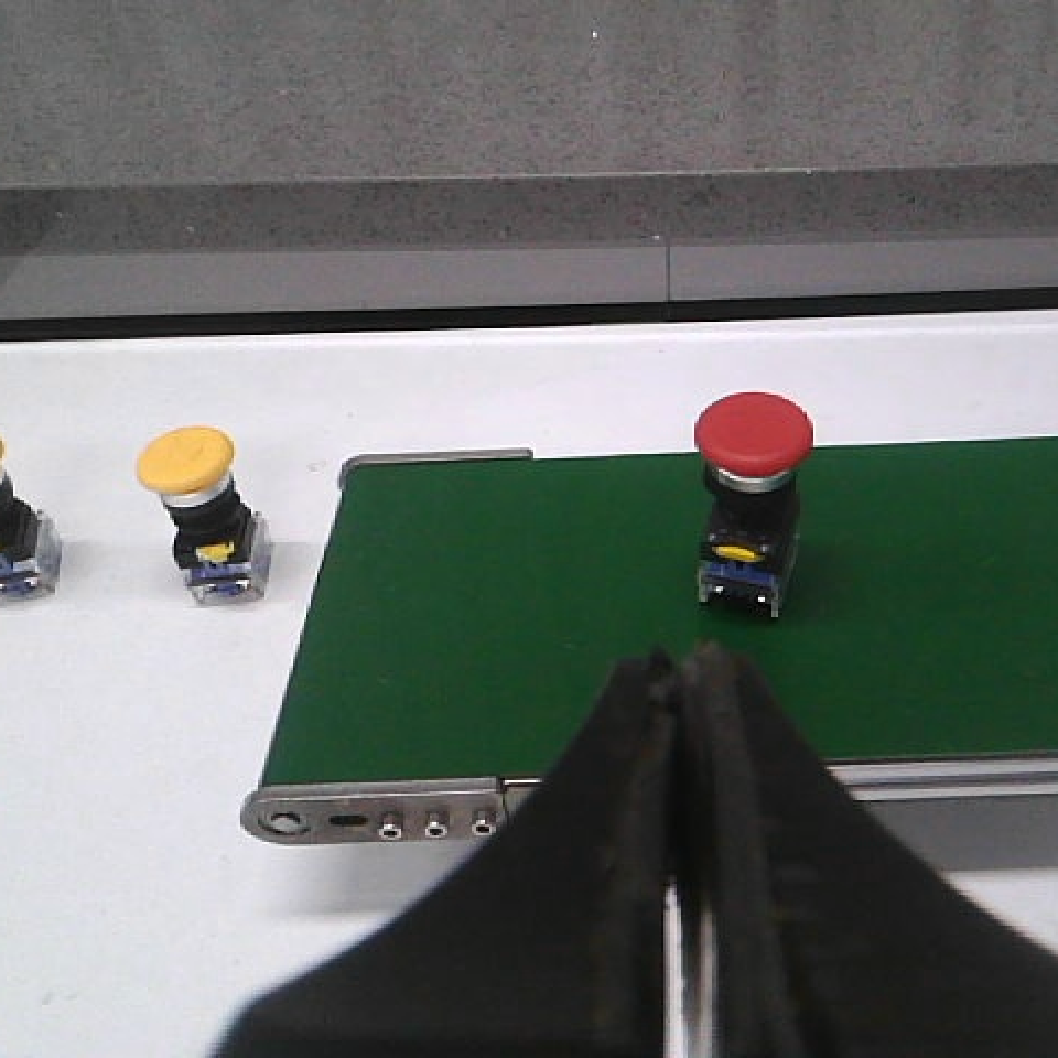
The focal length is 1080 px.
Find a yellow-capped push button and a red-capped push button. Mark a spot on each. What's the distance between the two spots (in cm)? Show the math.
Yellow-capped push button: pixel (188, 457), depth ≈ 44.6 cm
Red-capped push button: pixel (752, 435), depth ≈ 34.8 cm
Difference across the image ≈ 22.5 cm
Depth difference = 44.6 − 34.8 = 9.8 cm
Distance = √(difference across the image² + depth difference²) = √(22.5² + 9.8²) = 24.5 cm
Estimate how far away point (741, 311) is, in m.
0.638
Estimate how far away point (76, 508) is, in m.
0.531
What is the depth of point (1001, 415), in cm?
56.6
